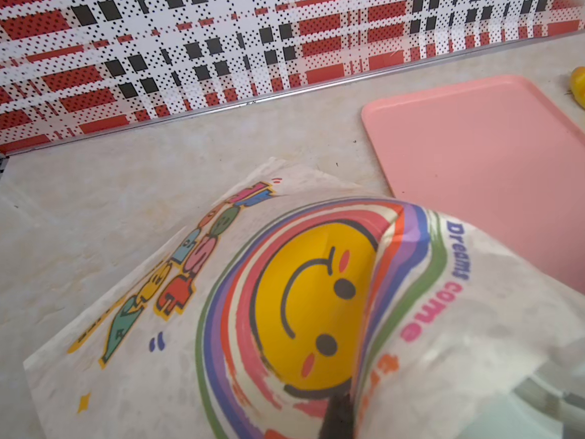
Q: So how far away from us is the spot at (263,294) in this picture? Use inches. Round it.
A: Depth: 6 inches.
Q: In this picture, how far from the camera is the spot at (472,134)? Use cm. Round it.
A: The spot at (472,134) sits about 43 centimetres away.
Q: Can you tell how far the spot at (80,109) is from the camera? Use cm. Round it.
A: The spot at (80,109) sits about 58 centimetres away.
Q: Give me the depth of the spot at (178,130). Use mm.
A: Depth: 540 millimetres.
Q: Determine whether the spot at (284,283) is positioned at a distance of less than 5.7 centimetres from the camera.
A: No.
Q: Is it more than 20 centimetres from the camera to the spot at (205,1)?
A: Yes.
